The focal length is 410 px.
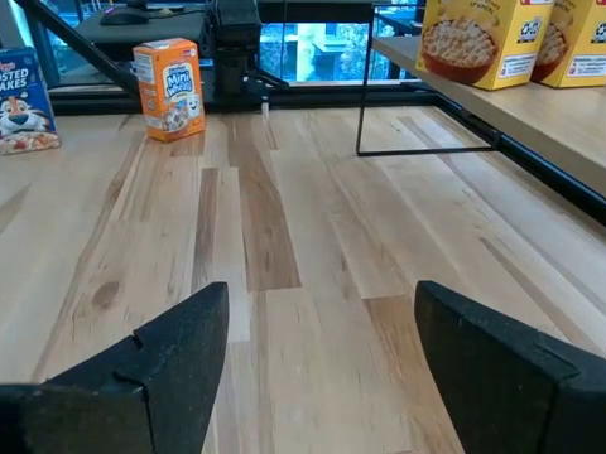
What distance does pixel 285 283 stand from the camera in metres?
0.333

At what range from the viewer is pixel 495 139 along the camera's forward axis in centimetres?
60.2

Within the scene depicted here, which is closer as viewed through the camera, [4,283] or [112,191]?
[4,283]

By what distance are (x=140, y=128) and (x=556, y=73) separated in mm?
538

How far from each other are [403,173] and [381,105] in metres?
0.277

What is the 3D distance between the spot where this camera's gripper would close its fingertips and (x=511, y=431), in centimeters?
5.2

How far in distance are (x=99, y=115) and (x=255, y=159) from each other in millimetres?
318

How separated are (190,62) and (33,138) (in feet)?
0.756

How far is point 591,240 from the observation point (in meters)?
0.403

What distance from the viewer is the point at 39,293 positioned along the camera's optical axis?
1.021 ft

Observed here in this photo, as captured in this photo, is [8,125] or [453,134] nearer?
[8,125]

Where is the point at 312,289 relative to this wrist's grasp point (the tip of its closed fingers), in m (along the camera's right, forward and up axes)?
(0.001, 0.219, -0.031)

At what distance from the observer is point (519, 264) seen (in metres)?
0.367

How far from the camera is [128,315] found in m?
0.295

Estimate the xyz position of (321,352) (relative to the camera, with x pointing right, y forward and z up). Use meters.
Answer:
(0.012, 0.276, -0.084)

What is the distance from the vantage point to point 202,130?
61.1 cm

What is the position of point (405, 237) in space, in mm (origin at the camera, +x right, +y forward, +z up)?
(97, 394, -10)

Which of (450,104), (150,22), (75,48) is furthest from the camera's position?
(150,22)

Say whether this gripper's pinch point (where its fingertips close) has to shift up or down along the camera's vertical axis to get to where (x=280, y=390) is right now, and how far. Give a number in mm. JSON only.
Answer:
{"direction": "down", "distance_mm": 82}

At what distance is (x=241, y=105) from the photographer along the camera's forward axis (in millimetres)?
682

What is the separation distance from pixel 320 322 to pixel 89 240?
23.0cm

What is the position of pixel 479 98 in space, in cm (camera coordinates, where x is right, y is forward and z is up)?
(11.7, 27.6, 8.5)

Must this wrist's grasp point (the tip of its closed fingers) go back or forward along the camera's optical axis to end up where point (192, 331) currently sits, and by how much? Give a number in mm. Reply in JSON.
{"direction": "back", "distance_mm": 33}

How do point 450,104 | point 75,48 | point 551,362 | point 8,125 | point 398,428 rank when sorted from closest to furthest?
1. point 551,362
2. point 398,428
3. point 8,125
4. point 75,48
5. point 450,104

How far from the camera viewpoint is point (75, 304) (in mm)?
303

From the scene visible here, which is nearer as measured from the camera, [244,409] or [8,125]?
[244,409]
